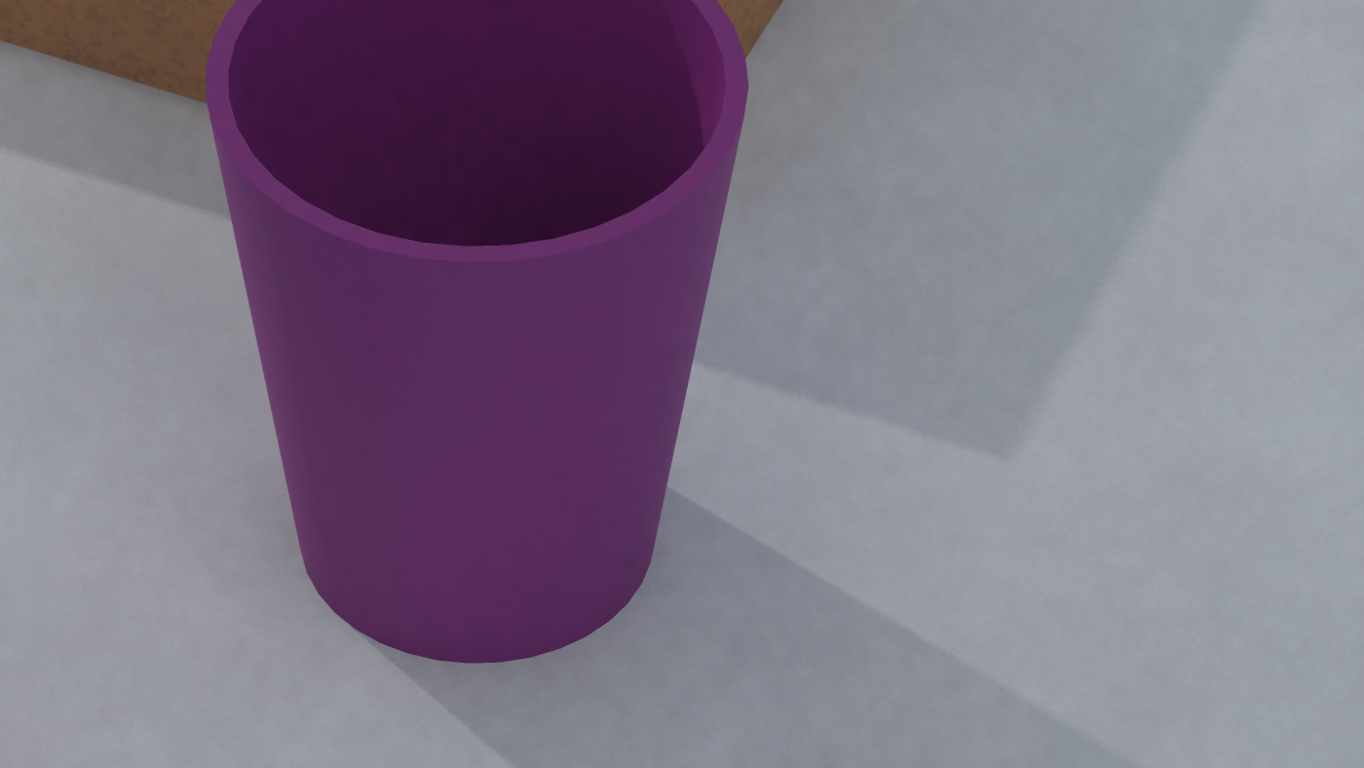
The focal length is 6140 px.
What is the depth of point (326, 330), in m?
0.804
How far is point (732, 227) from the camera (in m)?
0.917
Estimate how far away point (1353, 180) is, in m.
0.928
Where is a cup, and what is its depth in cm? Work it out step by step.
Position in the image: (476, 365)
Opposite edges: (254, 331), (699, 331)
Apparent size = 699 - 254 = 445 px
Actual size ≈ 6.0 cm
Depth = focal length * actual size / apparent size = 6140 * 6.0 / 445 = 82.8 cm
